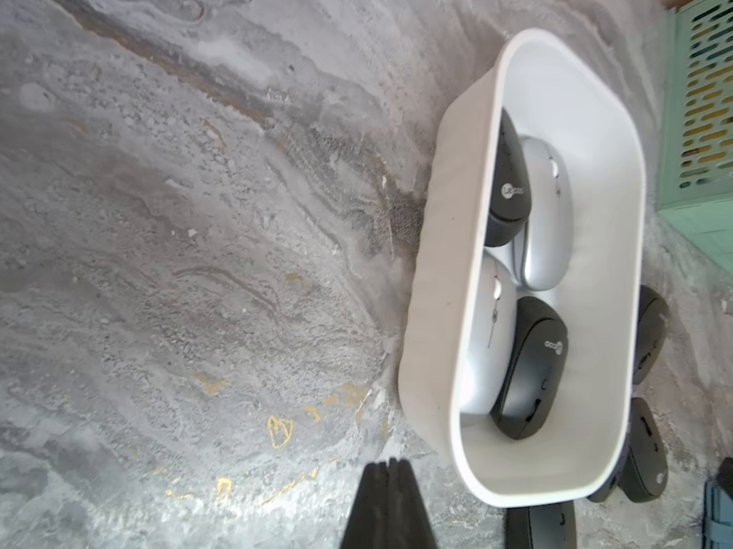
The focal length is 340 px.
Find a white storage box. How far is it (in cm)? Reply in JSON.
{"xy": [554, 466], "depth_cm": 21.9}
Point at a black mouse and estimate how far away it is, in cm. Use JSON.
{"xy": [540, 349], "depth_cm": 23.7}
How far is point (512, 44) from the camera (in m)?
0.18
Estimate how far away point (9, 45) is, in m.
0.13
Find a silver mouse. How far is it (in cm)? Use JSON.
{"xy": [544, 242], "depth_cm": 25.1}
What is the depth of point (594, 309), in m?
0.26
